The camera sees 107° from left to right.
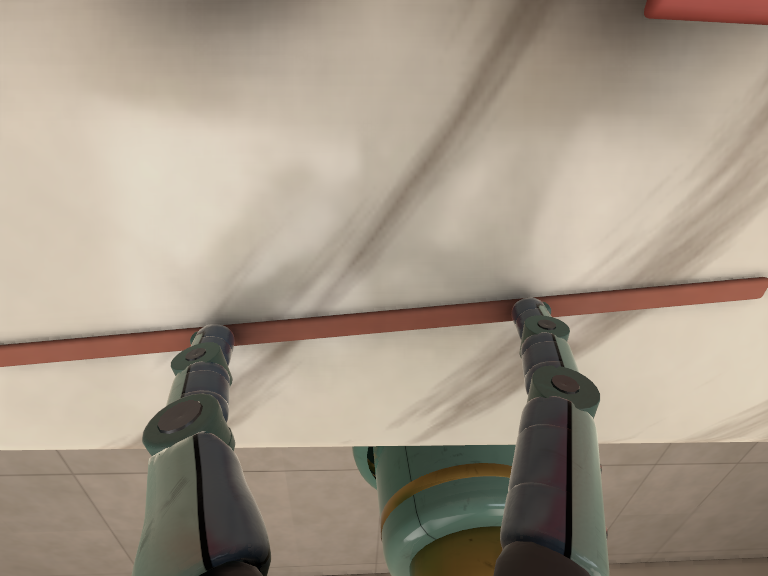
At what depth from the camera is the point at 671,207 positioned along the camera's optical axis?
0.276ft

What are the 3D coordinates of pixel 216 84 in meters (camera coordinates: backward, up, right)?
(-0.066, 0.048, -0.039)

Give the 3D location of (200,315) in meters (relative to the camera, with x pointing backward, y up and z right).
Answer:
(-0.092, -0.009, -0.060)

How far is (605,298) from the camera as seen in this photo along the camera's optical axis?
93 mm

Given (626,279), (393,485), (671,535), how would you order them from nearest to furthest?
(626,279) → (393,485) → (671,535)

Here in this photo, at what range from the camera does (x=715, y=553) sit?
1.868 metres

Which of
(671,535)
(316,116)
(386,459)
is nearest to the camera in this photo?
(316,116)

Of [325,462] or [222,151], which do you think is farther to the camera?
[325,462]

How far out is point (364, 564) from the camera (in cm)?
170.1

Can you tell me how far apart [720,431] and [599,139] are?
156 millimetres

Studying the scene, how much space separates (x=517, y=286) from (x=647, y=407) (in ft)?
0.300

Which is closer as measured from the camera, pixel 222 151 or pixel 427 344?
pixel 222 151

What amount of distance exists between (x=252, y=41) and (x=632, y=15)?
0.086 metres

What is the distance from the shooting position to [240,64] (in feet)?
0.213

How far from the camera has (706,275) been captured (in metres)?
0.095

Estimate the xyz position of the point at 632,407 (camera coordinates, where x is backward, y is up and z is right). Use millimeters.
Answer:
(-121, -51, 107)

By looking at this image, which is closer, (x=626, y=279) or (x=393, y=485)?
(x=626, y=279)

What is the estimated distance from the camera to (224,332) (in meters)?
0.086

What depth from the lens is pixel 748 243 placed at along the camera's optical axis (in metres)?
0.091

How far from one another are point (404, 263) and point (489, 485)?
234mm

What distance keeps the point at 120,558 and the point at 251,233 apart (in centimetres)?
250.6

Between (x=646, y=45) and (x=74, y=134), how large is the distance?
13.9 centimetres

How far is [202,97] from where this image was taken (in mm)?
67
